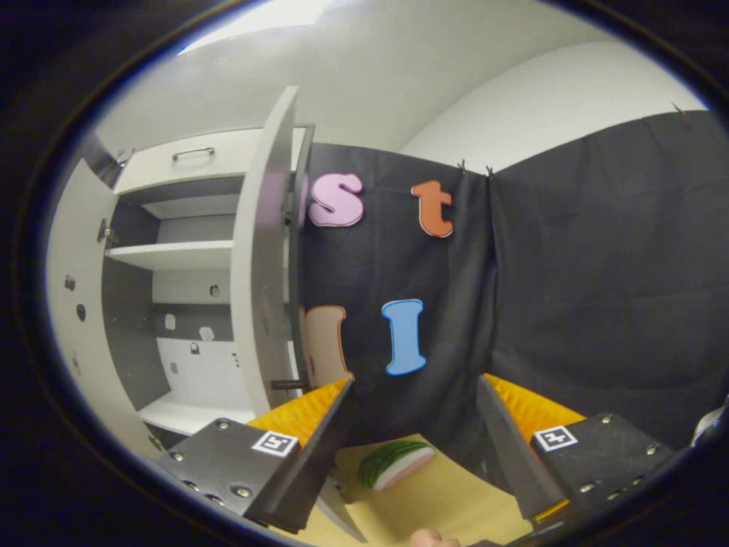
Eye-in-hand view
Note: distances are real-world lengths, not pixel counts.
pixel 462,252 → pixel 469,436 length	36 inches
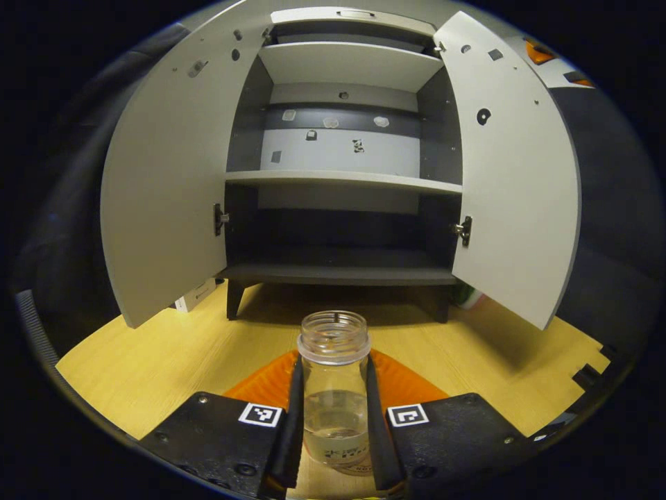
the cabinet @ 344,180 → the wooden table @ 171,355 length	20 inches
